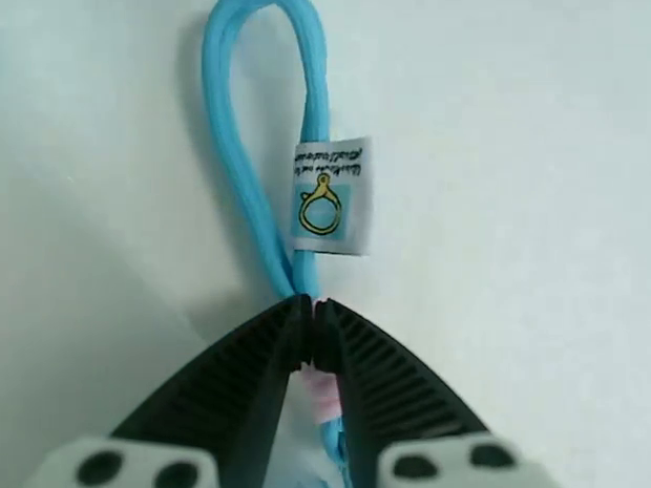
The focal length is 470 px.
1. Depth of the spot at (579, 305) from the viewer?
About 158 millimetres
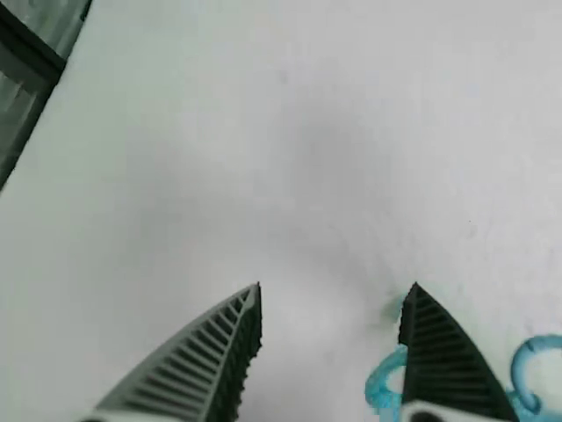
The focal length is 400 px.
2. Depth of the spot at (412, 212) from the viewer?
About 337 millimetres
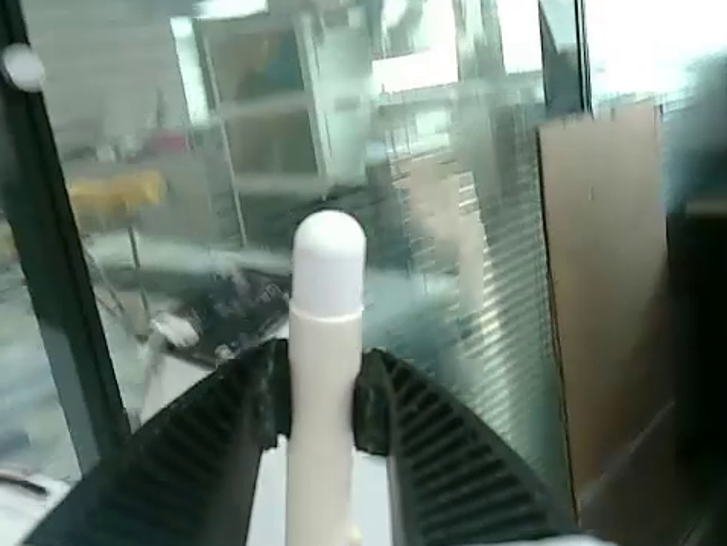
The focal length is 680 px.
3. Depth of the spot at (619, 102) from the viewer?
About 1290 millimetres
